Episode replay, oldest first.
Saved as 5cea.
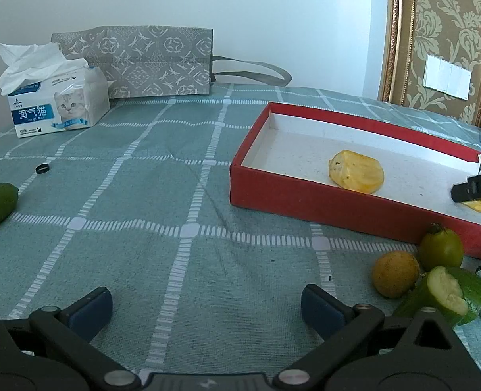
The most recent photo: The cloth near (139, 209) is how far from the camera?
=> About 21.7cm
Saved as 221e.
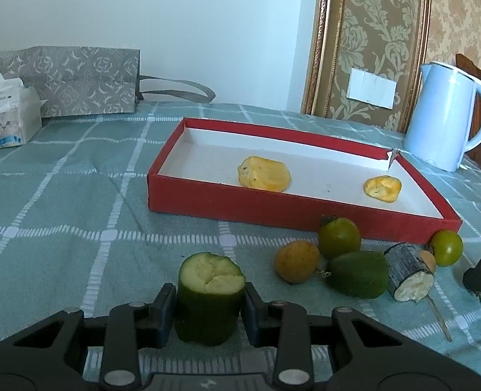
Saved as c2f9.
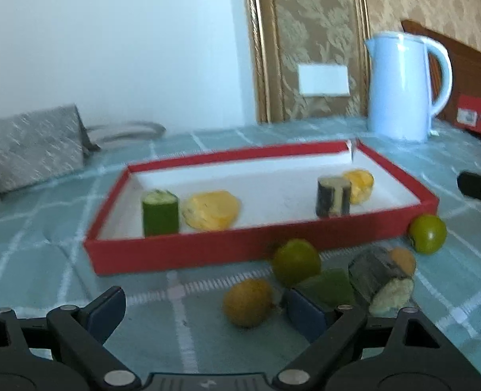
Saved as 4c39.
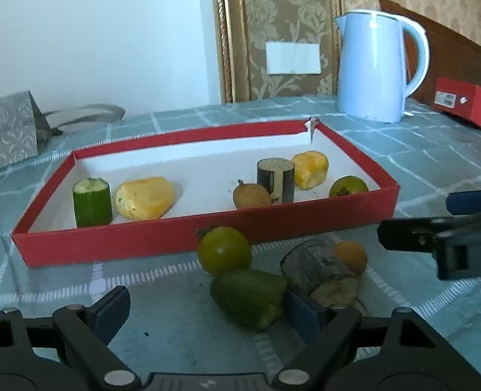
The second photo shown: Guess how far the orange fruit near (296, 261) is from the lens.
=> About 18.6cm
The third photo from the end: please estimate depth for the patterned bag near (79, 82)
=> About 43.6cm
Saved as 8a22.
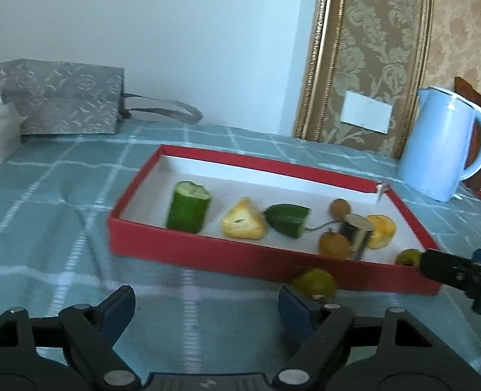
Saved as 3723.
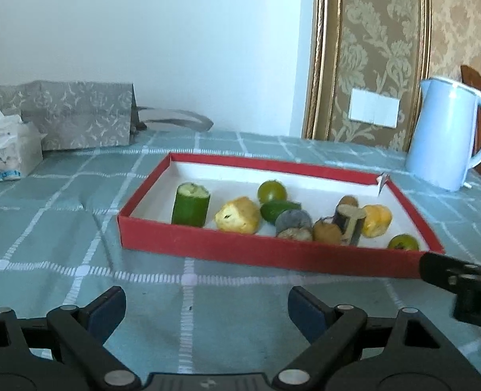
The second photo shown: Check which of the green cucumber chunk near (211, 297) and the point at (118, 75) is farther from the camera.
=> The point at (118, 75)
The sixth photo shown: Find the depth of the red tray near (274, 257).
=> About 24.5cm
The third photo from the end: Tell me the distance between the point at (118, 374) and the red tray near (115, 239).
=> About 14.9cm
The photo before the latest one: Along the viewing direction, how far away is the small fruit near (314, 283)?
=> About 19.1cm
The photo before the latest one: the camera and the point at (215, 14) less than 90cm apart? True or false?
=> True
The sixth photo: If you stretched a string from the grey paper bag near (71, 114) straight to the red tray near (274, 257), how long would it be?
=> About 44.9cm
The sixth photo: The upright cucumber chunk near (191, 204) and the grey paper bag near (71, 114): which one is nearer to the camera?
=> The upright cucumber chunk
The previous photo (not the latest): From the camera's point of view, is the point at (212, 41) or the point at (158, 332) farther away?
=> The point at (212, 41)
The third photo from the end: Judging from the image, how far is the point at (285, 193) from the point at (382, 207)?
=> About 8.5cm
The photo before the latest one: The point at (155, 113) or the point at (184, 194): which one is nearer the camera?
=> The point at (184, 194)
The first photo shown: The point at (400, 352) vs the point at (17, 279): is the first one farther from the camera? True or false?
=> False
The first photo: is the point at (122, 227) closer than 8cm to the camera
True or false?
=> False
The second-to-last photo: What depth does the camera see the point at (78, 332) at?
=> About 6.9cm
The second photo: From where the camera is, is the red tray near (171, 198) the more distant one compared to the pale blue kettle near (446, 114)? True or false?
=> False
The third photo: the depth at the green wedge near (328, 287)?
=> About 16.1cm
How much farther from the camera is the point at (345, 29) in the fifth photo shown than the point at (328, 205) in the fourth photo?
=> 45.3cm
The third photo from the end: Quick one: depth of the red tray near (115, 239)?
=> About 19.2cm
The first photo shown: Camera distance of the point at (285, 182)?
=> About 20.6cm
